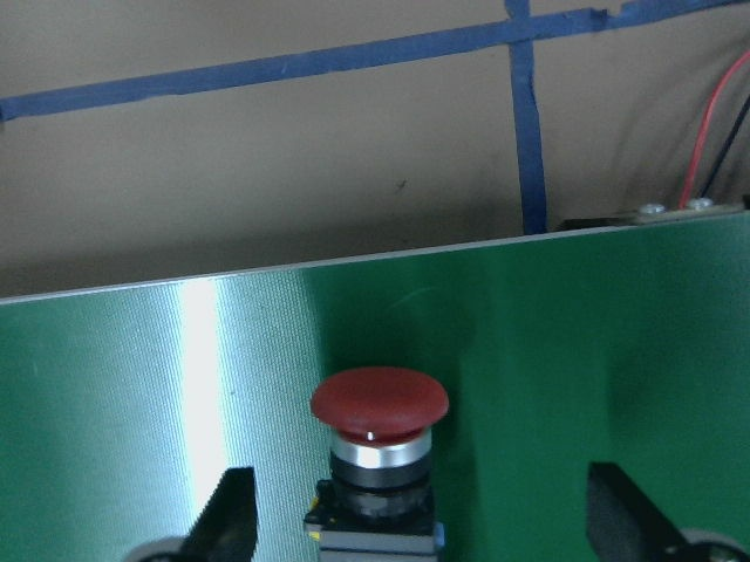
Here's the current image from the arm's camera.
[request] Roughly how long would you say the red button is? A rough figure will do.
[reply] A ruler laid along the red button would read about 4 cm.
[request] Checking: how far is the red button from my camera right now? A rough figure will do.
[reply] In camera coordinates, the red button has a depth of 15 cm.
